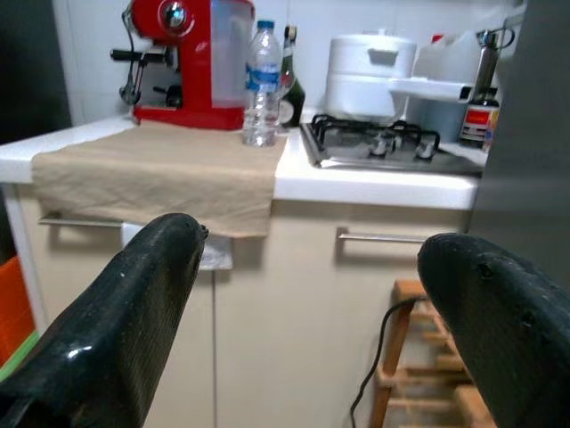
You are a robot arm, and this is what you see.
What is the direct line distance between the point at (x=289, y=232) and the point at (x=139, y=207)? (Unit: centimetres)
21 centimetres

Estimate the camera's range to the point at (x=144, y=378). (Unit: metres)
The depth is 0.07 metres.

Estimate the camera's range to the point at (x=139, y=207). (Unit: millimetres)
I'd estimate 483 millimetres.

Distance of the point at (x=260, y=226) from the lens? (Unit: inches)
Approximately 19 inches.

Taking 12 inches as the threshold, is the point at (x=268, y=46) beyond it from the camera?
yes

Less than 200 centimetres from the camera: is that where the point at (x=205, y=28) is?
yes

